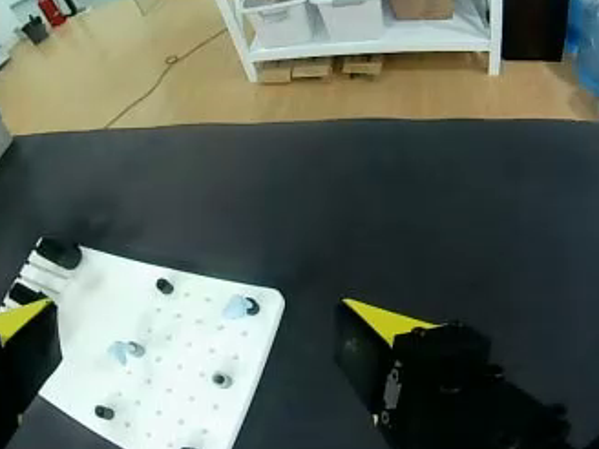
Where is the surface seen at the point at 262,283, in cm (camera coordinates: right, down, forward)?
(-2.9, 4.7, 30.4)

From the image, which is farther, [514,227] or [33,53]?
[33,53]

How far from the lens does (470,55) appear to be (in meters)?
1.499

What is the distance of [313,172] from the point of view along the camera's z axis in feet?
1.172

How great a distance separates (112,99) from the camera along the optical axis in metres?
1.971

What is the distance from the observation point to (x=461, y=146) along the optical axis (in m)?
0.335

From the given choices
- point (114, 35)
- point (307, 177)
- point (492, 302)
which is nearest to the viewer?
point (492, 302)

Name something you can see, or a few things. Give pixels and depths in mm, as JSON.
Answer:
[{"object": "whole board", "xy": [183, 386], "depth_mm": 262}]

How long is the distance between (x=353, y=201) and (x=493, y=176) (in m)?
0.131

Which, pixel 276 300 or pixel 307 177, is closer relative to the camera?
pixel 276 300

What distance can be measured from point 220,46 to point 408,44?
3.764 feet

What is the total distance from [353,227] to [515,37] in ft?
5.063

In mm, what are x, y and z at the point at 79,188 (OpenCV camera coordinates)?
(-271, -40, 424)

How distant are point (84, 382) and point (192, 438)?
0.369ft

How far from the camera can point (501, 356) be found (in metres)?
0.231

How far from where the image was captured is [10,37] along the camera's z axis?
3.163m

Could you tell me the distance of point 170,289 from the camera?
30.6 centimetres

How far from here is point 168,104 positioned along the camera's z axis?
1.804m
